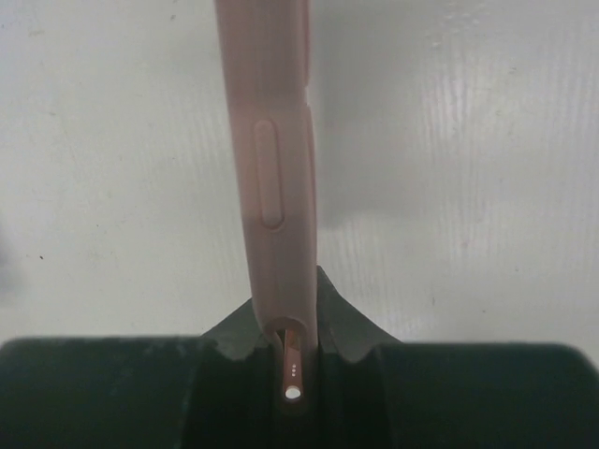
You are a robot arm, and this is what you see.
**What's the range from the camera to the case at (272, 158)? (in inches) Round it.**
2

**How far into the scene is point (400, 249), counting from the camera? (in inches) Round it.**
8

**Is point (129, 314) less than 19 inches out from the lens? Return a boolean.**
true

**Camera-to-point (450, 128) range? (in inches) Round it.**
7

